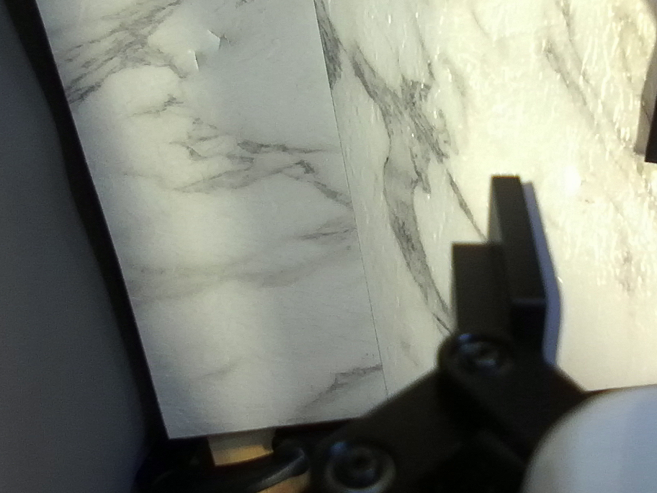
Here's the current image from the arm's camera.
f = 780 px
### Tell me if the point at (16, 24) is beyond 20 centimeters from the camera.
Yes

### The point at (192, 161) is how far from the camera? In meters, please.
Approx. 0.486 meters

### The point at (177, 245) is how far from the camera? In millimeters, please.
Approx. 510 millimeters

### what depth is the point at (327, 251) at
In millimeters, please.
Approx. 499 millimeters

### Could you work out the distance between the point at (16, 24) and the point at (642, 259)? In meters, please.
Approx. 0.397 meters

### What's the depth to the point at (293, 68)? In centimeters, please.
Approx. 45.5 centimeters

